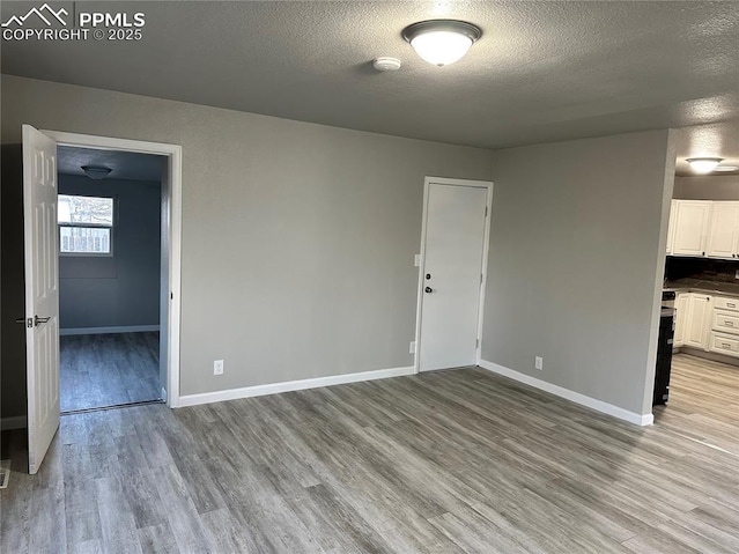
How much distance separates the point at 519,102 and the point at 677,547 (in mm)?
2697

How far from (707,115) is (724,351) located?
417 cm

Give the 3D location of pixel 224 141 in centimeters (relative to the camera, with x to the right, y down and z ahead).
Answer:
(-116, -108, 408)

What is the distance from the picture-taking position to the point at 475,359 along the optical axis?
5.76 metres

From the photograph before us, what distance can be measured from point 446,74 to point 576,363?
9.98 feet

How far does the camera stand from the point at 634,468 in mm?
3400

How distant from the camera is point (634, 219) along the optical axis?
13.8 ft

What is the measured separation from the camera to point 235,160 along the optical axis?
13.6 feet

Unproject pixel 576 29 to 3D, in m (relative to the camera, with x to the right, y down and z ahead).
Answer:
(0.86, -1.03, 2.12)

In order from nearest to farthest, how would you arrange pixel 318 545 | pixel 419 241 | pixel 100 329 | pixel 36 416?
pixel 318 545 < pixel 36 416 < pixel 419 241 < pixel 100 329

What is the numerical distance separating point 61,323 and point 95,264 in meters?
0.92

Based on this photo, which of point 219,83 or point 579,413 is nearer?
point 219,83

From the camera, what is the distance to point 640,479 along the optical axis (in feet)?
10.7

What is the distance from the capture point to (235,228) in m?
4.19

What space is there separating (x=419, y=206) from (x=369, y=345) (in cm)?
148

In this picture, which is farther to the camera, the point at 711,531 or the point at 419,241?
the point at 419,241

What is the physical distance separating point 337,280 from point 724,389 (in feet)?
13.8

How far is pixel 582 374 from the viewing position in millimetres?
4619

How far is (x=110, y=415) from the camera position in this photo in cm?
389

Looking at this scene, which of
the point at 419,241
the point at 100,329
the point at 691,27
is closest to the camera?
the point at 691,27

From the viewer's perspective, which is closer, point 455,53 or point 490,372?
point 455,53

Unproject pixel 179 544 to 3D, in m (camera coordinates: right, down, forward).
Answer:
(-0.90, 1.26, 2.41)

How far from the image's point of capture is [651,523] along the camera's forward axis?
9.09 ft
